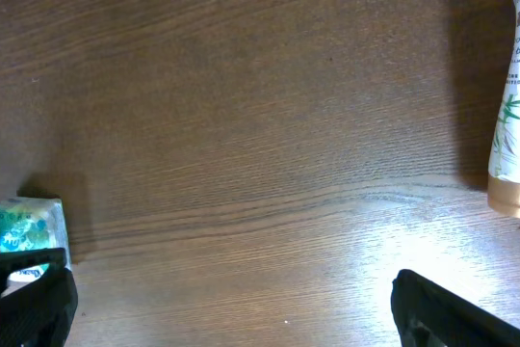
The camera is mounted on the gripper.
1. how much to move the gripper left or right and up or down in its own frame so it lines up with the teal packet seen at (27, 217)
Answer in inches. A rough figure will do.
left: 7in and down: 3in
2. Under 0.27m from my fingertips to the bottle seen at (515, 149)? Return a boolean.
true
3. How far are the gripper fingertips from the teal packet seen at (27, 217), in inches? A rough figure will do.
9in
